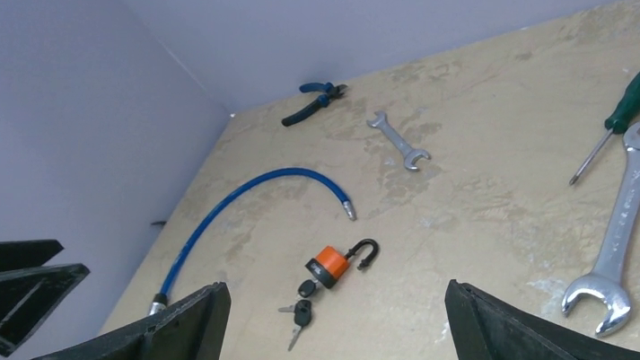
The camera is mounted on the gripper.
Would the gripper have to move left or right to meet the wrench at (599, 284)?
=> right
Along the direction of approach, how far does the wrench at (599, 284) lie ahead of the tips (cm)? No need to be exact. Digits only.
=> 10
